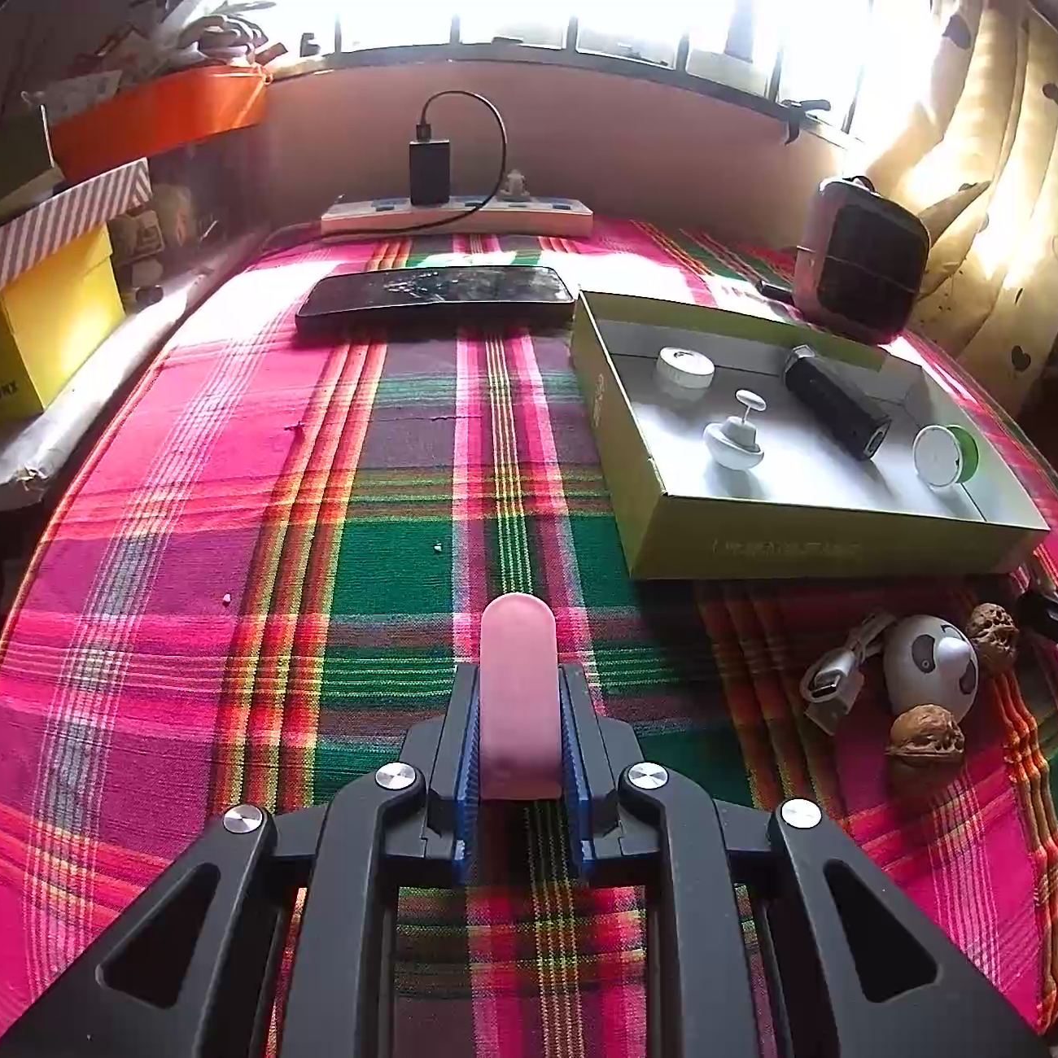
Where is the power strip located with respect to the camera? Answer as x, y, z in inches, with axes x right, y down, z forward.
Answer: (-2.2, -12.2, 15.0)
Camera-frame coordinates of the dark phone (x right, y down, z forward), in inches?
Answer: (-1.8, -5.8, 10.2)
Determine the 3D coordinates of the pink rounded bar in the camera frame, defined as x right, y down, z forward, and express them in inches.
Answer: (0.0, 0.8, 4.3)
